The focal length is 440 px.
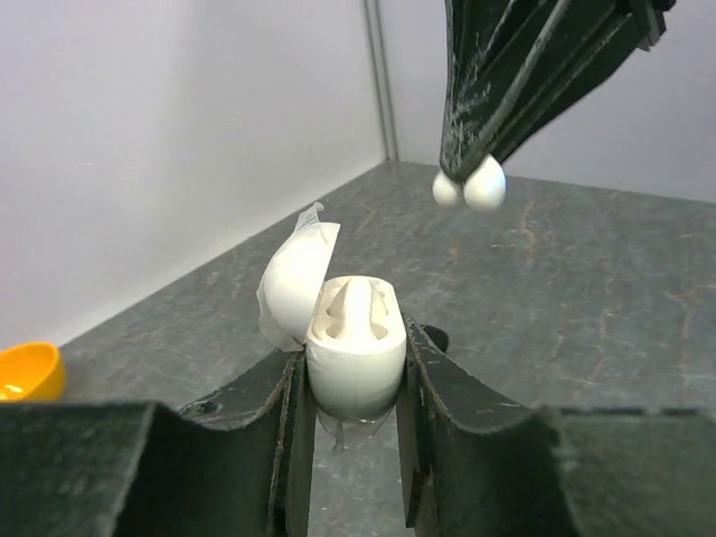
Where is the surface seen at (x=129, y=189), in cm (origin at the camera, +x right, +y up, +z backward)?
(-33.9, 11.7, -62.8)

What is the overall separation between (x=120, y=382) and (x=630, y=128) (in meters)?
0.789

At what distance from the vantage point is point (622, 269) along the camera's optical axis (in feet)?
1.707

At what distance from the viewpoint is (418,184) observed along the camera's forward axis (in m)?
0.833

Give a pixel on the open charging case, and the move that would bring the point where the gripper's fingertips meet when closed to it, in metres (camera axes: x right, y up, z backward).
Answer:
(356,347), offset (0.000, 0.002, 0.053)

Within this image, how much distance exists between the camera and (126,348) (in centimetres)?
55.2

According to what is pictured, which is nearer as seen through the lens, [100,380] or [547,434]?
[547,434]

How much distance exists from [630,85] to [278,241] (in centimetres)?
58.8

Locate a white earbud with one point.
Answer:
[483, 185]

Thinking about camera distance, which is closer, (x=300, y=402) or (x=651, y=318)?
(x=300, y=402)

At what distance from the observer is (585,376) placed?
39.9 centimetres

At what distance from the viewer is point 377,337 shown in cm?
10.6

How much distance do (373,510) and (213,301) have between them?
585mm

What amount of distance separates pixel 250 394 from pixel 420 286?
1.603ft

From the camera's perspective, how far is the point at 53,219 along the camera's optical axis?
569 millimetres

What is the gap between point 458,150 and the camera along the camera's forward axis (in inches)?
6.56

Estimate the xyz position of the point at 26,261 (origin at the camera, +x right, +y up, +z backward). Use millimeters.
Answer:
(-435, 12, -559)

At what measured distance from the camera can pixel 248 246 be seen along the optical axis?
2.409 feet

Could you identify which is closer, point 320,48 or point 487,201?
point 487,201
